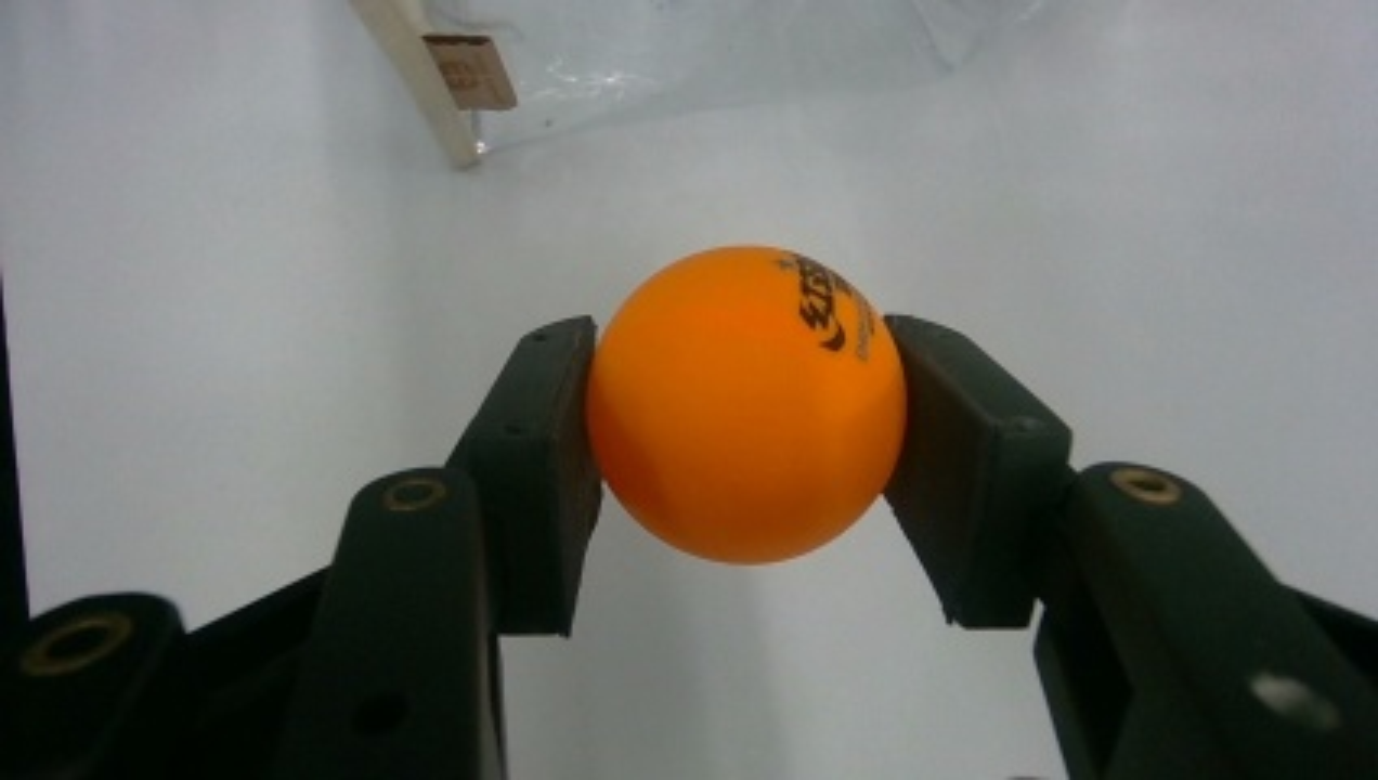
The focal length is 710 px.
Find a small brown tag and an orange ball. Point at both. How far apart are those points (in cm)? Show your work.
Small brown tag: at (466, 56), depth ~ 18.3 cm
Orange ball: at (742, 411), depth ~ 8.4 cm
Difference in the image plane ~ 11.0 cm
Depth difference = 18.3 - 8.4 = 9.9 cm
Distance = sqrt(difference in the image plane**2 + depth difference**2) = sqrt(11.0**2 + 9.9**2) = 14.8 cm
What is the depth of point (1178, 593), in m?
0.056
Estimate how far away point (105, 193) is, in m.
0.243
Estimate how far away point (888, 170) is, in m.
0.226
